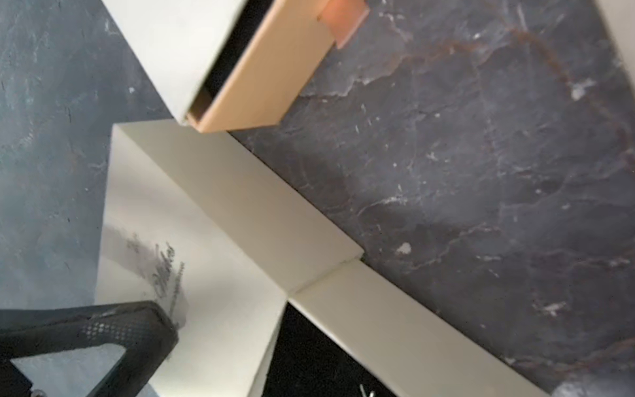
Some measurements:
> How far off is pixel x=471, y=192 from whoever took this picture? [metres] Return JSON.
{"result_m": 0.110}
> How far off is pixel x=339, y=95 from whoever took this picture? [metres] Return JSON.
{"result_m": 0.130}
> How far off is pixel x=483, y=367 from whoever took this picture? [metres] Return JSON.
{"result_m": 0.108}
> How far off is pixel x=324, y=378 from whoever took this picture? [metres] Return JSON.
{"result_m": 0.126}
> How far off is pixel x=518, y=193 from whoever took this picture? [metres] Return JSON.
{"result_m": 0.102}
